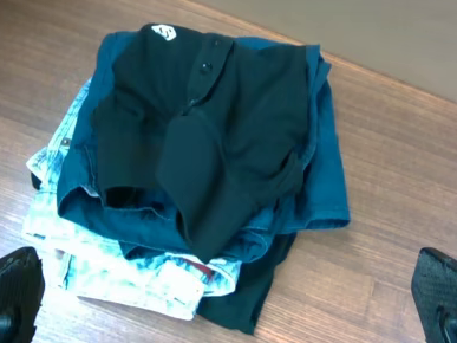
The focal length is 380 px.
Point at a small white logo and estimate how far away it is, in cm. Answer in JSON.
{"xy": [163, 30], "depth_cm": 37.9}
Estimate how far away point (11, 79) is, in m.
0.474
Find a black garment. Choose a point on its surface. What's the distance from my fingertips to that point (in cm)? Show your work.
Where the fingertips would meet: at (227, 267), depth: about 9.5 cm
Black garment: at (200, 120), depth: about 31.1 cm
Forward = object depth - fingertip depth = 31.1 - 9.5 = 21.6 cm
Right of the fingertips: about -2.4 cm
Down from the fingertips: about -4.3 cm
Total distance = sqrt(forward^2 + right^2 + down^2) = sqrt(21.6^2 + (-2.4)^2 + (-4.3)^2) = 22.2 cm
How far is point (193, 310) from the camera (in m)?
0.337
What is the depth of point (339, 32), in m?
0.516
